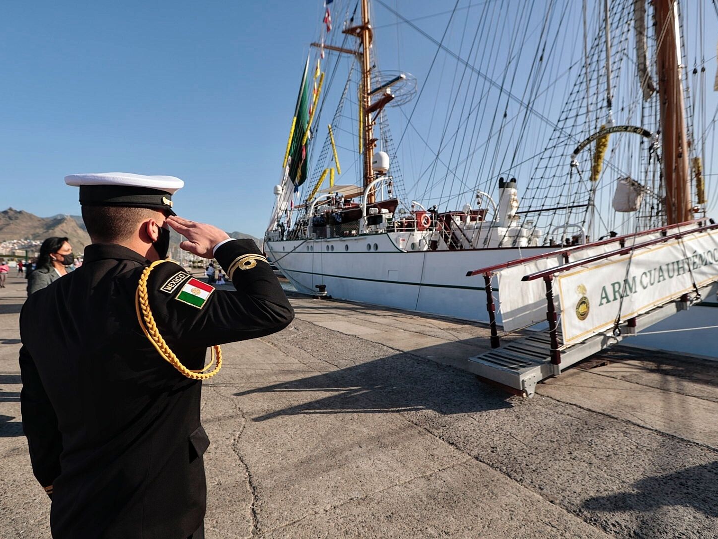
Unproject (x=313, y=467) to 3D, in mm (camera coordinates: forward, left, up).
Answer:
(2700, 325, -1423)

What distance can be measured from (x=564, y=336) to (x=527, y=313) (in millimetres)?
1134

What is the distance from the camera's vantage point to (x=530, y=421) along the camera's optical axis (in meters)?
3.43

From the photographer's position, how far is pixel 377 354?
5875mm

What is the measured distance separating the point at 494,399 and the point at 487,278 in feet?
5.11

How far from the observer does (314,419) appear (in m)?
3.55

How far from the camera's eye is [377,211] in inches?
605

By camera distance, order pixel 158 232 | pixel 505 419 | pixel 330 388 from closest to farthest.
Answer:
1. pixel 158 232
2. pixel 505 419
3. pixel 330 388

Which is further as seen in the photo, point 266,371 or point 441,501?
point 266,371

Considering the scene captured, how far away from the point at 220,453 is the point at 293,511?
0.97 m

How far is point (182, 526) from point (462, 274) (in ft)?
33.1

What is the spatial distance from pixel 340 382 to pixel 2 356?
5.49 metres

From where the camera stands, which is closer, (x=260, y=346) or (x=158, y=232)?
(x=158, y=232)

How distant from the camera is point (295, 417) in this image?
3.60 m

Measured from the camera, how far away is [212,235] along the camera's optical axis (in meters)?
1.28

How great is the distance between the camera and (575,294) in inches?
159

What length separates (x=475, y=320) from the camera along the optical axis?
389 inches

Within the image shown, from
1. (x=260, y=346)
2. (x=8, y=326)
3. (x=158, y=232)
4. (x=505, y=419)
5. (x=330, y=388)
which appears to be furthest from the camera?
(x=8, y=326)

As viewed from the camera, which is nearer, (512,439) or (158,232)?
(158,232)

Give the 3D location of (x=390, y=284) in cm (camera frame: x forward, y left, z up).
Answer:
(1344, -113, -52)

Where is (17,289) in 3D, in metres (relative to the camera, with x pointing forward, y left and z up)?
(17.74, 16.30, -0.96)

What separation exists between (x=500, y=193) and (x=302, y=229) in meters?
12.1

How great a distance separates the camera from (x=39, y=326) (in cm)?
115
